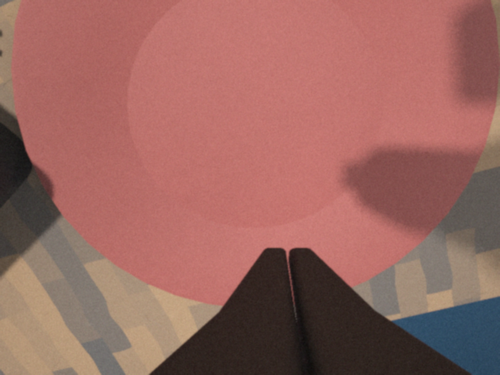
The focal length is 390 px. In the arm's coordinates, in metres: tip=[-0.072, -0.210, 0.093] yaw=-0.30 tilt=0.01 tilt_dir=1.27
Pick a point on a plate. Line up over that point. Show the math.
Plate: pixel (253, 127)
Where the gripper would land: (266, 114)
Gap right in the picture ≈ -0.007 m
Gap up in the picture ≈ -0.008 m
Picture right, in the arm's axes = (cos(yaw), sin(yaw)) = (cos(-0.30), sin(-0.30)) = (0.955, -0.296)
Picture up, in the arm's axes = (-sin(yaw), cos(yaw)) = (0.296, 0.955)
Move = gap right × picture right + gap up × picture up = -0.007 × (0.955, -0.296) + (-0.008) × (0.296, 0.955) = (-0.009, -0.006) m
New position = tip + move = (-0.072, -0.210) + (-0.009, -0.006) = (-0.081, -0.216) m
Distance to move = √((-0.009)² + (-0.006)²) = 0.011 m
Lined up already (within 0.02 m)? 0.011 < 0.02, so yes
